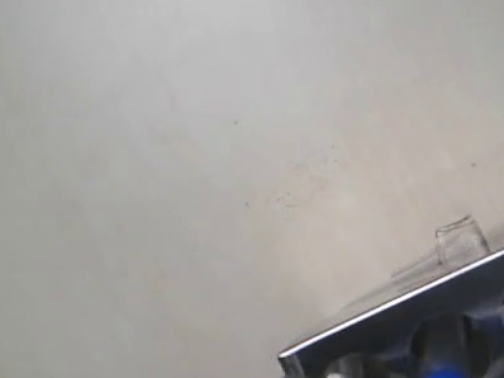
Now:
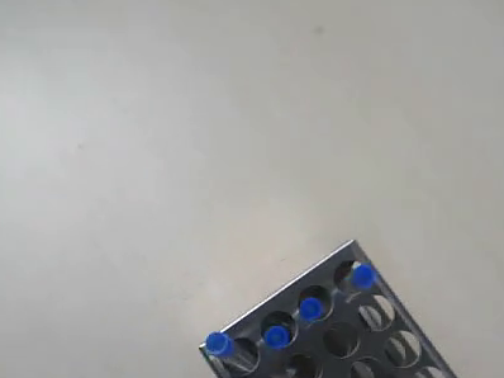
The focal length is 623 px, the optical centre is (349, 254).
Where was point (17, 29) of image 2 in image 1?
out of view
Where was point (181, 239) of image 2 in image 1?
[304, 109]
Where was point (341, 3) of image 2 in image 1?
out of view
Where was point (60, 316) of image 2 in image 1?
[99, 211]
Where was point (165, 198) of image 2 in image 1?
[287, 29]
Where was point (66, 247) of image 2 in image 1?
[119, 97]
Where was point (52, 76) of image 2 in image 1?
out of view
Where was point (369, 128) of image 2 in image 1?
out of view
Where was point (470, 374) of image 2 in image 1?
out of view
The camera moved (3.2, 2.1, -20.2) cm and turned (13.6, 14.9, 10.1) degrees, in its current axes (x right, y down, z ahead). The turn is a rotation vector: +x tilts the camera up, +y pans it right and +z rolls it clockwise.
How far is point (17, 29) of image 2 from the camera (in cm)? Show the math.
Match in image 1: out of view, so can't triangulate
Depth by eye ≈ 46.5 cm
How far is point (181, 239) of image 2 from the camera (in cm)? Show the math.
Match in image 1: (304, 109)
Lens distortion: small
Corrected for the turn = (304, 109) rotated by (-13.6, -14.9, -10.1) degrees = (125, 281)
Disparity in x = 125 − 181 = -56 px
Pixels from centre = 125 − 349 = -224 px
Depth = (focal length × move right − pixels from centre × move ahead) ÷ disparity = (623 × 3.2 − (-224) × (-20.2)) ÷ (-56) = (1993.6 − 4524.8) ÷ (-56) = -2531.2 ÷ (-56) = 45.2 cm
